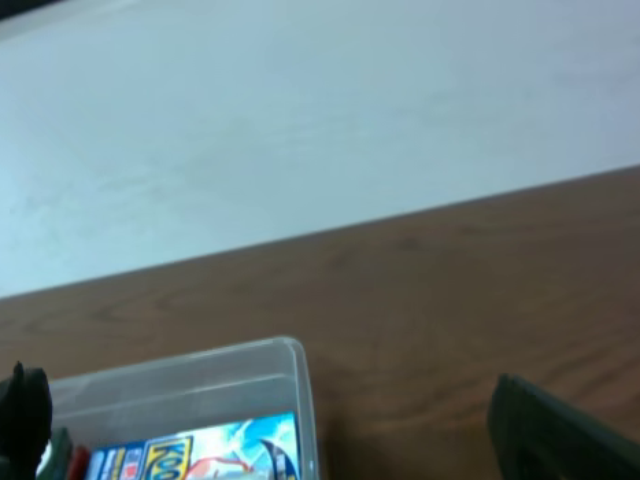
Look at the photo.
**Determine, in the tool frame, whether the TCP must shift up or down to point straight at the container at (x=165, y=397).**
down

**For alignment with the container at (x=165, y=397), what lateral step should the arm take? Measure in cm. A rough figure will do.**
left: 8

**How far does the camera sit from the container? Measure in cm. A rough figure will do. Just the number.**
35

